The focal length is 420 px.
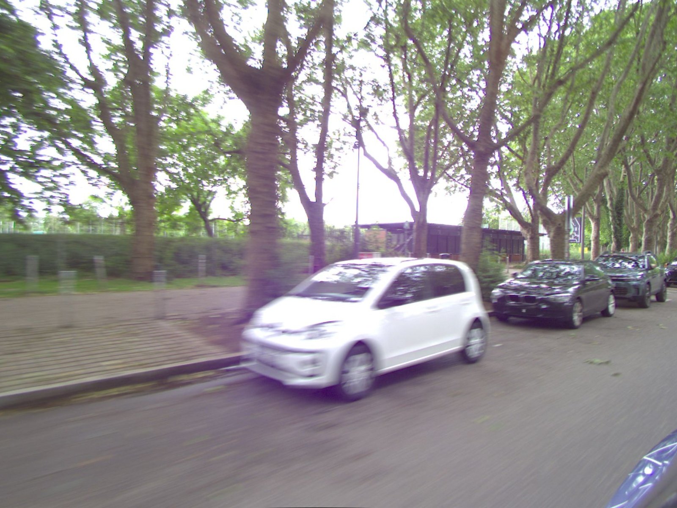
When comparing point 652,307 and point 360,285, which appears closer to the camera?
point 360,285

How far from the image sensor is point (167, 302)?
9.80 m

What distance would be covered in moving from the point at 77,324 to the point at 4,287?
17.6ft

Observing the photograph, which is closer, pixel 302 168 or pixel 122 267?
pixel 122 267

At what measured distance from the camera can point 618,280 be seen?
12838 mm

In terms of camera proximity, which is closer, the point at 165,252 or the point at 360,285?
the point at 360,285

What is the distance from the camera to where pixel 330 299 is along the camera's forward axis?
4.83m

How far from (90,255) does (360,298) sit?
12988mm

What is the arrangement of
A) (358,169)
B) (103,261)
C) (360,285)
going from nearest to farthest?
(360,285)
(103,261)
(358,169)

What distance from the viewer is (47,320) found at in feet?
23.9

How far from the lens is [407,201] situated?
2348cm

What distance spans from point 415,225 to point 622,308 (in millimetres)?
11635

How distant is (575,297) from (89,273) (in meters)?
13.6

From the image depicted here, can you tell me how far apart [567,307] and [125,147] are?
533 inches

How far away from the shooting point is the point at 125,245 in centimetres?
1358

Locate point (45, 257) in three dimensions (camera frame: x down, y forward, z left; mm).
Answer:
(102, 13149, 9448)

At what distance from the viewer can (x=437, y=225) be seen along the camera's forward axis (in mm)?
34489

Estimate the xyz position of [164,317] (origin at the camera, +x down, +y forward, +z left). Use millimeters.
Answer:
(1169, 7960, 3350)

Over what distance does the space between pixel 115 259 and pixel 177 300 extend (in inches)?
196

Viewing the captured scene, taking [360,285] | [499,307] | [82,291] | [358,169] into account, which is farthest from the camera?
[358,169]

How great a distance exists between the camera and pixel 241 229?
35334 millimetres

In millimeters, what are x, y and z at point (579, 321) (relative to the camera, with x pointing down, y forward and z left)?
(1389, 9214, -5121)

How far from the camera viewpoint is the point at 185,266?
16.3m
